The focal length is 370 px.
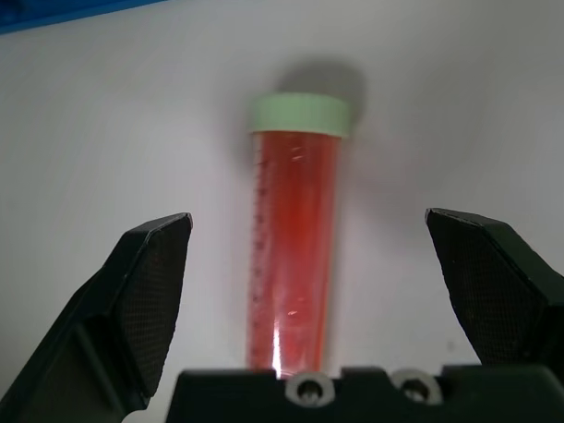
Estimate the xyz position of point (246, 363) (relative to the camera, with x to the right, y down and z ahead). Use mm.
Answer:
(-15, 61, 147)

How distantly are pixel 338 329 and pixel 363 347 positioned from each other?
11mm

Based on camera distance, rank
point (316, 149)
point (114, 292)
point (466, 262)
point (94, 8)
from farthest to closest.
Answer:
point (94, 8) → point (316, 149) → point (466, 262) → point (114, 292)

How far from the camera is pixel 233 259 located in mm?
145

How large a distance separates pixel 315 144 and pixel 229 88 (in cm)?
4.4

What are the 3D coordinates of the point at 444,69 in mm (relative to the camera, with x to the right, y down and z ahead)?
(56, -49, 124)

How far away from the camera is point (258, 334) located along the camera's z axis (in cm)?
13.3

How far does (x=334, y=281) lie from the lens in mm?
139

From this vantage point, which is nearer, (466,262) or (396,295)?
(466,262)

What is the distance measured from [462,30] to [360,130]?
4.7cm

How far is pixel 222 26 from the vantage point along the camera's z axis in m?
0.14

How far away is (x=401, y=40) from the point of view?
0.13 metres

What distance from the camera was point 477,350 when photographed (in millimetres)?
79

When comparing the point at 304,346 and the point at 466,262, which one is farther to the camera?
the point at 304,346

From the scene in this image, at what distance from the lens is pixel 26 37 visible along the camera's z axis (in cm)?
16.3

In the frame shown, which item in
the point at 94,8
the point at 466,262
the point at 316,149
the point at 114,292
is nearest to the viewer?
the point at 114,292

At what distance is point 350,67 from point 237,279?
9.1cm

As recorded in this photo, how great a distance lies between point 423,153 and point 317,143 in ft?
0.12

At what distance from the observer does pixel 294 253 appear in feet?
0.41

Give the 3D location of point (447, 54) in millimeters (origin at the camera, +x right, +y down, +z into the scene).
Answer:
(57, -54, 124)

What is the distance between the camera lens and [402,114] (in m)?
0.13

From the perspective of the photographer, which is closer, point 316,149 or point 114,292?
point 114,292
